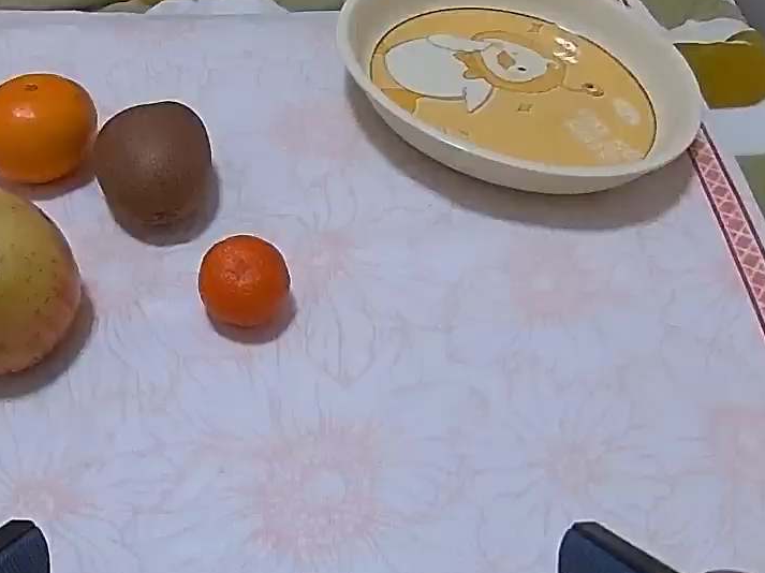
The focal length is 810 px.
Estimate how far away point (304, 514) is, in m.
0.28
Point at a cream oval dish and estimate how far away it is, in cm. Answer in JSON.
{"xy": [521, 78], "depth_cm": 42.4}
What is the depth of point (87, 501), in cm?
27.8
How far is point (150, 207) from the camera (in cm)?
33.4
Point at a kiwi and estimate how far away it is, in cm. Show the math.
Location: (152, 151)
Opposite edges: (95, 173), (212, 157)
Size in the image = √((212 − 95)² + (173 − 157)²) = 118 px
Actual size ≈ 5.2 cm
Depth = focal length × actual size ÷ size in the image = 810 × 5.2 ÷ 118 = 35.7 cm
